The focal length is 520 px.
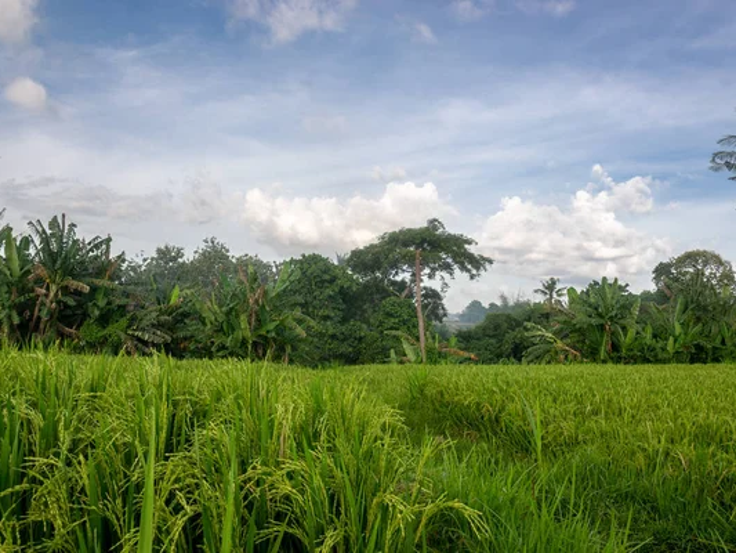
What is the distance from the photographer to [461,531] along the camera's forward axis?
5.83 feet

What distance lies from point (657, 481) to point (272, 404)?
2279 millimetres

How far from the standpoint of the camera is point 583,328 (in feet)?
39.2

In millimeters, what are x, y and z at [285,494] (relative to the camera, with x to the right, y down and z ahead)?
(-266, 701, 1696)

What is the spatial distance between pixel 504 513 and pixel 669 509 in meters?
1.47

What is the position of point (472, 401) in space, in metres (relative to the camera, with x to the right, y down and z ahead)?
(0.95, 1.13, 4.72)

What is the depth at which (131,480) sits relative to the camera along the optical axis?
65.4 inches

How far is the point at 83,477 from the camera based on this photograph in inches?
65.3

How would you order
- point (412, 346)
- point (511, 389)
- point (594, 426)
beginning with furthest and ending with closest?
point (412, 346)
point (511, 389)
point (594, 426)

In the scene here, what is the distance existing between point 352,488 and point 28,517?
1.03 m

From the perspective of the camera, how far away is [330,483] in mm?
1725

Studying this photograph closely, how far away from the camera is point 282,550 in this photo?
1653 mm

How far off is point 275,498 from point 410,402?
4015 mm

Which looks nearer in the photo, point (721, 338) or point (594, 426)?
point (594, 426)

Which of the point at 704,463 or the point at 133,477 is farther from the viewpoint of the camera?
the point at 704,463

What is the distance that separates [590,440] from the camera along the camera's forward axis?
361cm

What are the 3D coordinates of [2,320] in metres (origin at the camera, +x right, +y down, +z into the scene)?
(-6.49, 0.77, 9.43)

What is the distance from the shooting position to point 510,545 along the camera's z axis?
172 centimetres

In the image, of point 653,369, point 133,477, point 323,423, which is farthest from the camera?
point 653,369

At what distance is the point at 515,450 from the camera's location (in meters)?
4.03

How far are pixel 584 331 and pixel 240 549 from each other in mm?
11844

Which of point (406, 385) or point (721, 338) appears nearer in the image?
point (406, 385)

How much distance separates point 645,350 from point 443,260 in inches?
849
